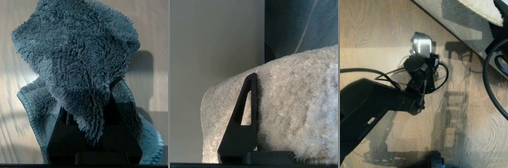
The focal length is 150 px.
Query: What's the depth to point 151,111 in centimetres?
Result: 15.5cm
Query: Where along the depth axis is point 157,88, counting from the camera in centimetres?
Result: 15.6cm
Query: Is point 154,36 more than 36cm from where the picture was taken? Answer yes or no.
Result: no
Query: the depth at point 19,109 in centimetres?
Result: 15.5cm
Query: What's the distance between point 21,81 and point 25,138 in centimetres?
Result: 6.0cm
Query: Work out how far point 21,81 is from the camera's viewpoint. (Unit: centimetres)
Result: 15.7cm
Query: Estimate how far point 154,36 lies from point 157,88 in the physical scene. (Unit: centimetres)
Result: 5.0cm
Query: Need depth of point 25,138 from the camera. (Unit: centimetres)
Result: 15.3cm
